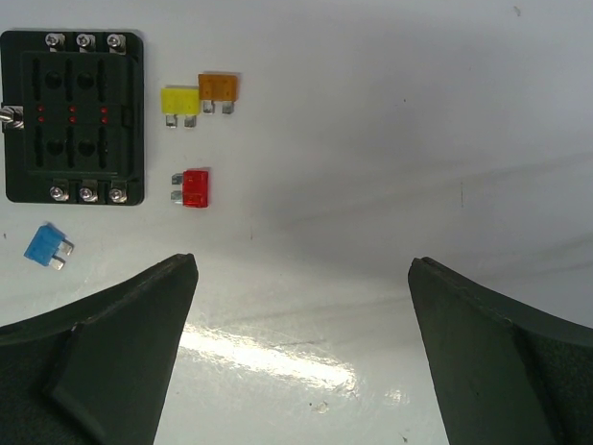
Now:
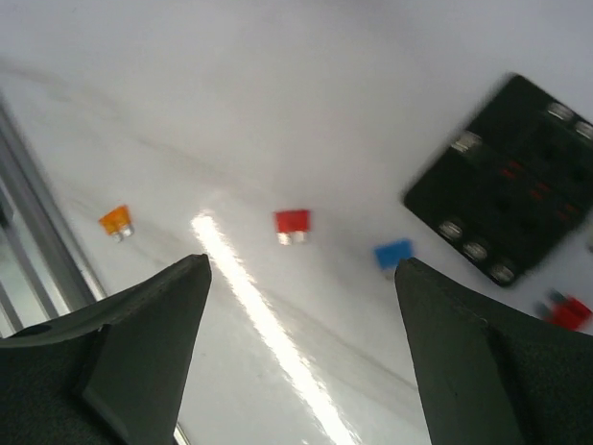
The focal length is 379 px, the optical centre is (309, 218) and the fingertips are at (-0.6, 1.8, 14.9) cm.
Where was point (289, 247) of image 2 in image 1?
out of view
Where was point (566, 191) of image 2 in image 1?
[90, 100]
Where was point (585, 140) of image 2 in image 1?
[82, 49]
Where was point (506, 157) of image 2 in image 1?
[29, 107]
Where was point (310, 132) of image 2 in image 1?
out of view
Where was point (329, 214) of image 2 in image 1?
out of view
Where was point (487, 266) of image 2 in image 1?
[108, 198]
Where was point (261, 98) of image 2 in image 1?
out of view
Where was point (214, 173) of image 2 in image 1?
out of view
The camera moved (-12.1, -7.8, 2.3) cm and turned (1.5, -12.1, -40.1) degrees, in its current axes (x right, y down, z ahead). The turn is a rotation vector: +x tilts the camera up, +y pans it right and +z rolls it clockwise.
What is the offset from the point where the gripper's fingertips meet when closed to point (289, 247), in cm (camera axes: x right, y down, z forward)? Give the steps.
Match in image 1: out of view, so can't triangulate
Depth: about 21.3 cm
Right of the camera = (x - centre x) * depth / focal length = (289 - 309) * 21.3 / 379 = -1.1 cm
Down from the camera = (y - centre y) * depth / focal length = (247 - 218) * 21.3 / 379 = 1.6 cm
From the fingertips = (right, down, depth) - fingertips = (-1.1, 1.6, 21.3) - (-0.6, 1.8, 14.9) = (-0.5, -0.2, 6.4) cm
Between the fingers? no
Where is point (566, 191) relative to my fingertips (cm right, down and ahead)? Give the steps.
Match in image 1: (90, 100)
Lens distortion: small
With the camera's turn undone = (90, 100) rotated by (-1.5, 12.1, 40.1) degrees = (293, 39)
Shift in x = 293 - 566 = -273 px
Pixels from centre = 293 - 309 = -16 px
Depth = (focal length * move right - pixels from centre * move ahead) / shift = (379 * (-12.1) - (-16) * 2.3) / (-273) = (-4585.9 - (-36.8)) / (-273) = -4549.1 / (-273) = 16.7 cm
Right of the camera: about 11.5 cm
Down from the camera: about -1.2 cm
From the fingertips = (right, down, depth) - fingertips = (11.5, -1.2, 16.7) - (-0.6, 1.8, 14.9) = (12.1, -3.0, 1.8) cm
Between the fingers? no
